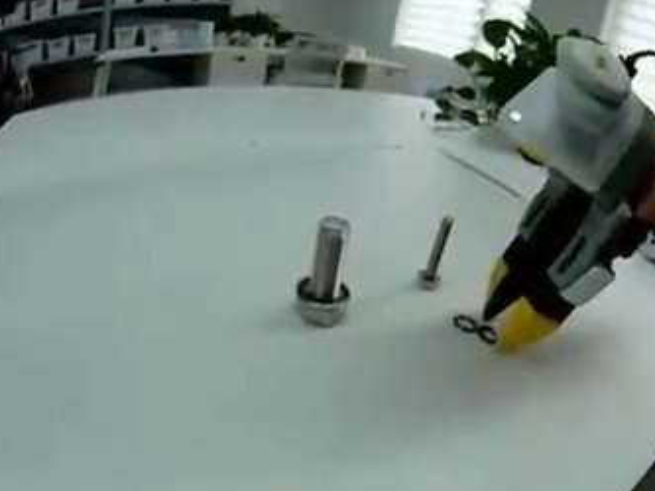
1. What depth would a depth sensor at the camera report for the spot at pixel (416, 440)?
Its depth is about 7.7 inches.
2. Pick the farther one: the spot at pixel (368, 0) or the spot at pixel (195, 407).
Looks like the spot at pixel (368, 0).
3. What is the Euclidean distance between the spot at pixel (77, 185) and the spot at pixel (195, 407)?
Straight line: 14.4 inches.
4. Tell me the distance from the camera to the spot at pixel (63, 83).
Approximately 160.6 inches.
